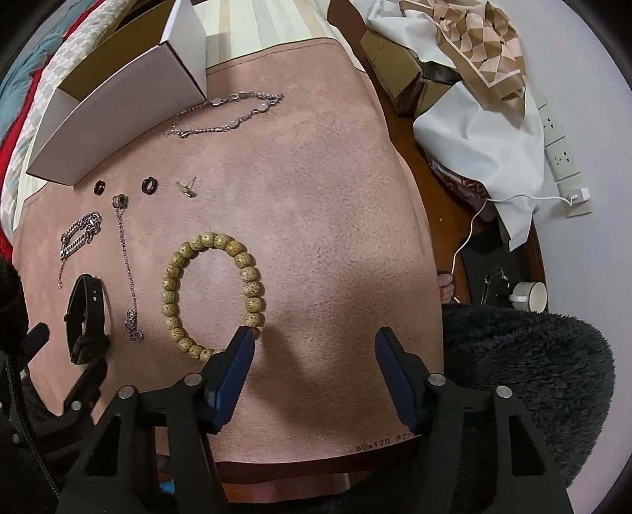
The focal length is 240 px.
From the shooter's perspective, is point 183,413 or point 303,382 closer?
point 183,413

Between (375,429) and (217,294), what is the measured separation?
13.7 cm

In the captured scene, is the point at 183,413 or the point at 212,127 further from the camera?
the point at 212,127

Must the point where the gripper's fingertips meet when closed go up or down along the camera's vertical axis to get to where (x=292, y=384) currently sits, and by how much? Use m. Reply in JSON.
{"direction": "down", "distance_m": 0.035}

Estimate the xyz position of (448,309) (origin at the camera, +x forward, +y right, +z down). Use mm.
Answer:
(244, 153, 46)

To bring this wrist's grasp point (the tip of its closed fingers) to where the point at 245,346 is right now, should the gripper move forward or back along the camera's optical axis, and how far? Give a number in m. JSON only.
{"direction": "back", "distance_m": 0.030}

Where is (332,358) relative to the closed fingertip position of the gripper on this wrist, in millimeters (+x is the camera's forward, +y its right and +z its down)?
(8, 10, 16)

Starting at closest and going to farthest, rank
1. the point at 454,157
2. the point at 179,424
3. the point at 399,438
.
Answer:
the point at 179,424 → the point at 399,438 → the point at 454,157

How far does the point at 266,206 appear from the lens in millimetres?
140

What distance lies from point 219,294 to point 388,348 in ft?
0.33

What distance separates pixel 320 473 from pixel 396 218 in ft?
0.62

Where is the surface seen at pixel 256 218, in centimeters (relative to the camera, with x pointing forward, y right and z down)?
(14.0, -3.4, -3.0)

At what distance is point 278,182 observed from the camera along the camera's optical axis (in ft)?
0.46

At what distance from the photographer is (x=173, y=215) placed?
0.467 feet

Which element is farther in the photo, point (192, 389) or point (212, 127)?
point (212, 127)

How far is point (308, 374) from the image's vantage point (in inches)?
5.41

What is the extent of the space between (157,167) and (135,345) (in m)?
0.14

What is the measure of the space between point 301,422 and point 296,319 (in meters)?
0.07

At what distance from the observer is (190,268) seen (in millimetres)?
141

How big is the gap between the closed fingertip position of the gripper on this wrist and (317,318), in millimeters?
12

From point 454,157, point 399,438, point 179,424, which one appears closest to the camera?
point 179,424

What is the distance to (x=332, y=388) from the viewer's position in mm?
137

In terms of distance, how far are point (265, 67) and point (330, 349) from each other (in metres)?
0.21

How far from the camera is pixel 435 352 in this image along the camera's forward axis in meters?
0.14

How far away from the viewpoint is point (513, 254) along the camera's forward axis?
52.9 centimetres

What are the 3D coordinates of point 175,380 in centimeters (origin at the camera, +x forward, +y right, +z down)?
(14.1, -9.9, 7.9)

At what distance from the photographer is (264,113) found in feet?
0.46
